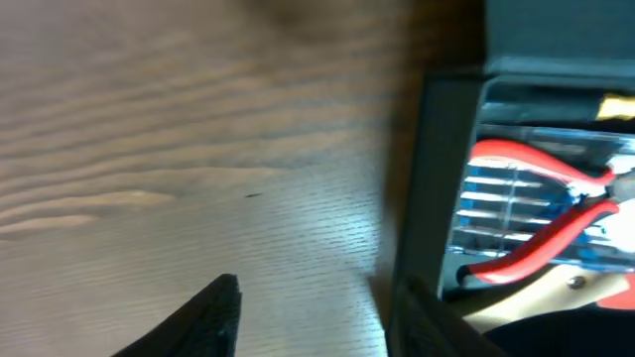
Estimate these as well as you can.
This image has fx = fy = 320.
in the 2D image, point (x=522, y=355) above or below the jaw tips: below
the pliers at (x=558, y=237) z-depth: 16.1 cm
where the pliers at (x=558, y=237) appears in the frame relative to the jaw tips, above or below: above
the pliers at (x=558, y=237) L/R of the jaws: right
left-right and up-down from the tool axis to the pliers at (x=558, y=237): right 12.1 cm and down 2.5 cm
